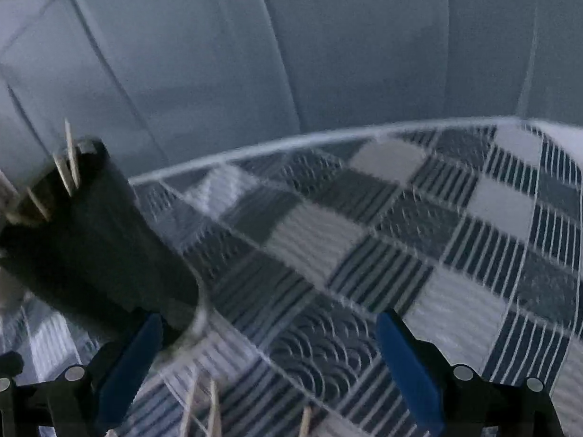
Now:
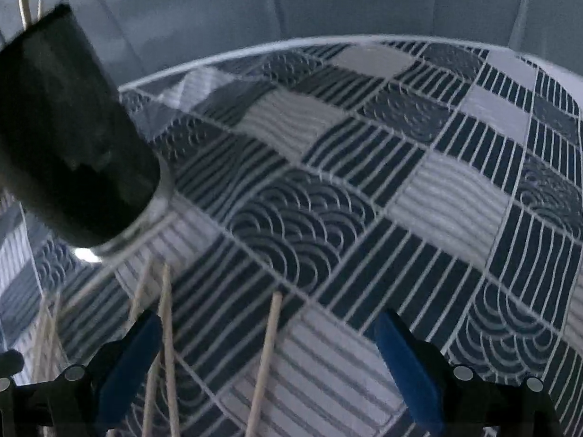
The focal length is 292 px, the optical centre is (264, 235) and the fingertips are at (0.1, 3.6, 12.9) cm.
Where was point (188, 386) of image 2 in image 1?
out of view
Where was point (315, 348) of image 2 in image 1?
out of view
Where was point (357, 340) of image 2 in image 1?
out of view
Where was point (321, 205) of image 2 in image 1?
[343, 331]
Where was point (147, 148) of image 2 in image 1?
[183, 264]
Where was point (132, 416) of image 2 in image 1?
out of view
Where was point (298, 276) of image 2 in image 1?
[323, 393]
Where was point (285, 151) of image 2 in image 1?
[311, 276]
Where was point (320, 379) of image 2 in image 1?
out of view
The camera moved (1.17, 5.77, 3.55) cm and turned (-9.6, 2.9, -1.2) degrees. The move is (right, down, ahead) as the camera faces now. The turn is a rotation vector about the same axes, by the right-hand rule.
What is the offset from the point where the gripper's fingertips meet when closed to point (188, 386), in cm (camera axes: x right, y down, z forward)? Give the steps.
In image 1: out of view, so can't triangulate
Depth: about 14.2 cm
Right of the camera: about -4.2 cm
Down from the camera: about 8.4 cm
From the fingertips = (right, down, depth) - fingertips = (-4.2, 8.4, 14.2) - (0.1, 3.6, 12.9) = (-4.3, 4.8, 1.3) cm
If I closed now, would that point be between the fingertips? no
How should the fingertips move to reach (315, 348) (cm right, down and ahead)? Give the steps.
In image 1: out of view, so can't triangulate
Depth: about 14.1 cm
Right of the camera: about 2.7 cm
Down from the camera: about 5.9 cm
From the fingertips = (right, down, depth) - fingertips = (2.7, 5.9, 14.1) - (0.1, 3.6, 12.9) = (2.6, 2.3, 1.2) cm
If I closed now, would that point be between the fingertips? no
